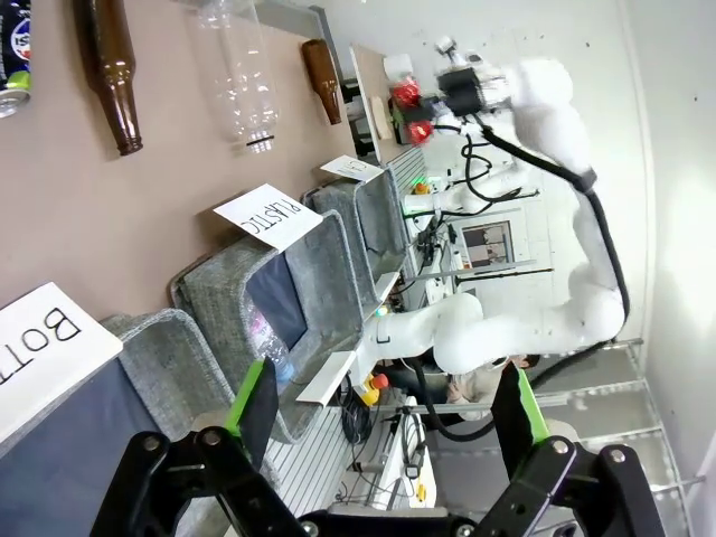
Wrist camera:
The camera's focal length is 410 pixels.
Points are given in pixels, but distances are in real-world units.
How far is point [537, 49] away from point [309, 138]? Use a full sentence.
distance from point [537, 49] to point [309, 138] is roughly 291 centimetres
Can you estimate how far point [332, 256] is from point [621, 408]? Use a full sentence.
Taking depth into account, point [621, 408] and point [332, 256] are 358 centimetres apart.
Point [227, 305] or point [537, 49], farther from camera? Use a full sentence.
Comparing point [537, 49] and point [227, 305], the more distant object is point [537, 49].
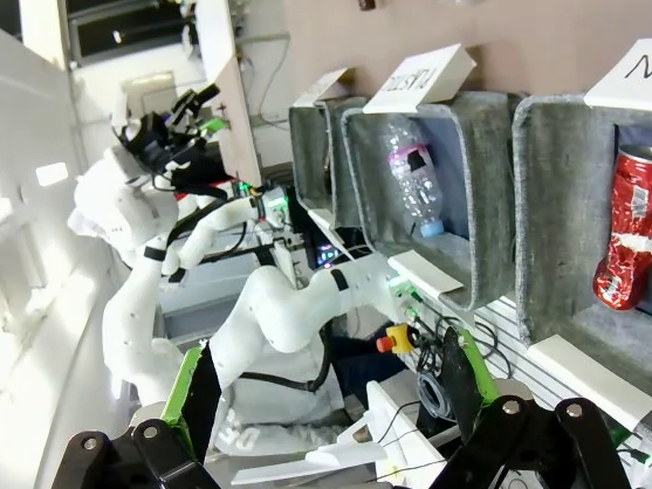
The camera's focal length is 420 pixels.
How far is point [79, 317] away from point [450, 131]? Use a full sentence.
distance from point [79, 317] to point [450, 131] is roughly 381 centimetres
Can you estimate how far point [184, 2] is from point [136, 439]? Use a full sentence.
Taking depth into account, point [136, 439] and point [184, 2] are 511 centimetres apart.
Point [184, 2] or point [136, 439], farther from camera? Use a full sentence.
Comparing point [136, 439] and point [184, 2], the more distant object is point [184, 2].
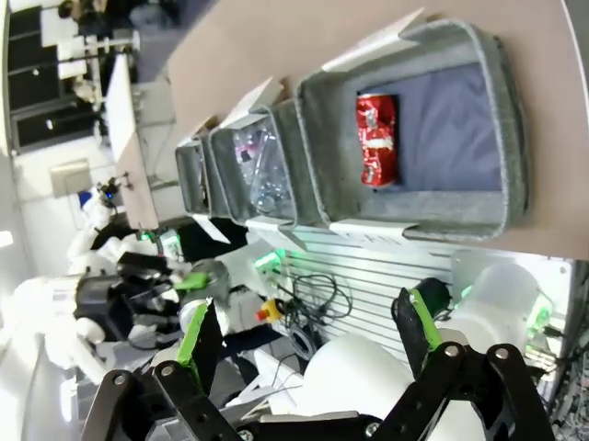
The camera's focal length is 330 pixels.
How far is point [394, 258] away from point [306, 354]? Use a full sentence.
distance from point [394, 258] to point [306, 354] is roughly 53 centimetres
Can you estimate how far point [97, 412] is from point [22, 337]? Use a full sentence.
Taking depth into account, point [22, 337] and point [97, 412] are 401 centimetres apart.
Point [144, 24] or point [394, 258], farther from camera? Use a full sentence.
Comparing point [394, 258] and point [144, 24], the more distant object is point [144, 24].
